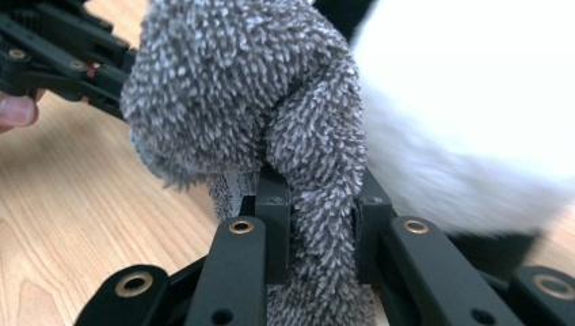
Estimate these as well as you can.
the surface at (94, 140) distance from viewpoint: 9.6 in
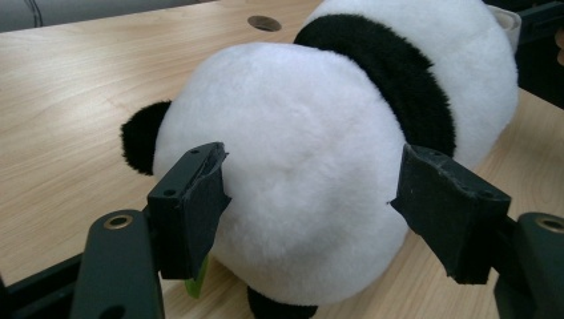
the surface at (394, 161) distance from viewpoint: 5.2 in
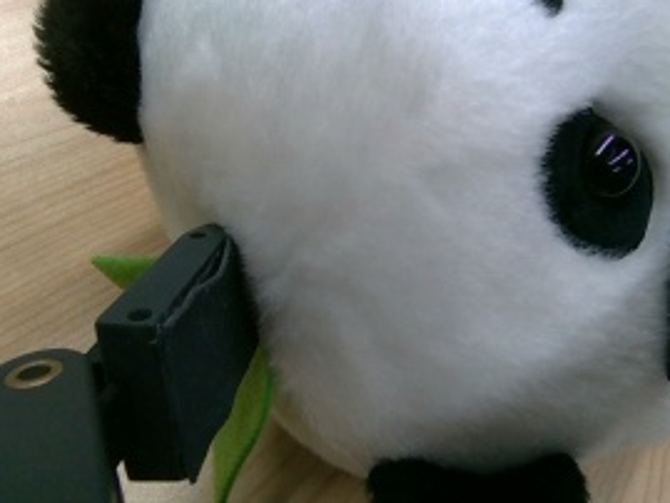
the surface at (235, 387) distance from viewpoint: 3.5 in
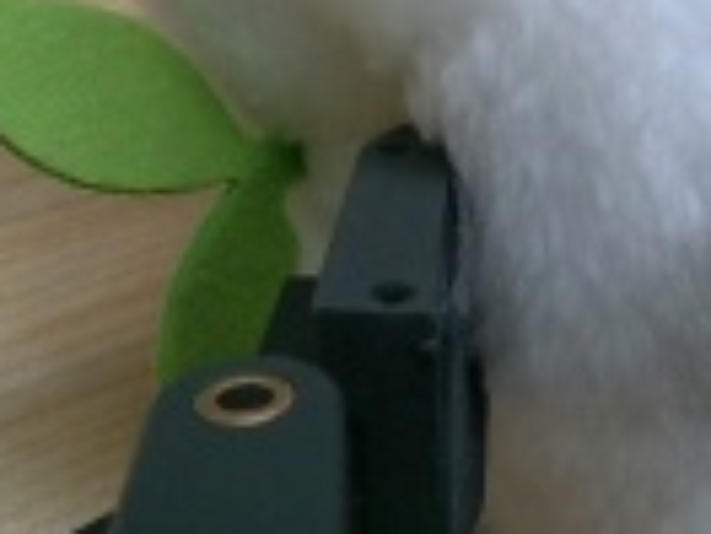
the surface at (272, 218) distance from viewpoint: 4.7 in
